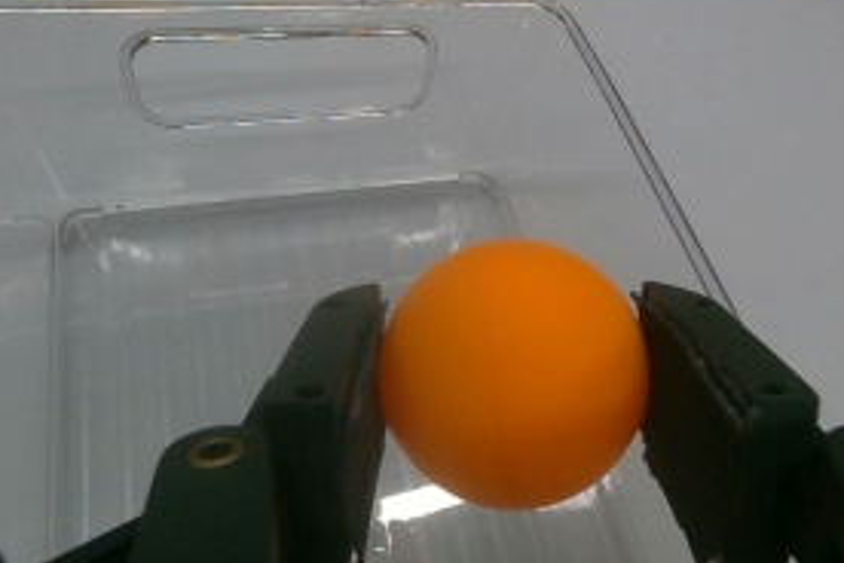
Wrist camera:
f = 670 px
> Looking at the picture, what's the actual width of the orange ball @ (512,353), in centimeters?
3.4 cm.
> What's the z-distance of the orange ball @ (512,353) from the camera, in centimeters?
7.6 cm.
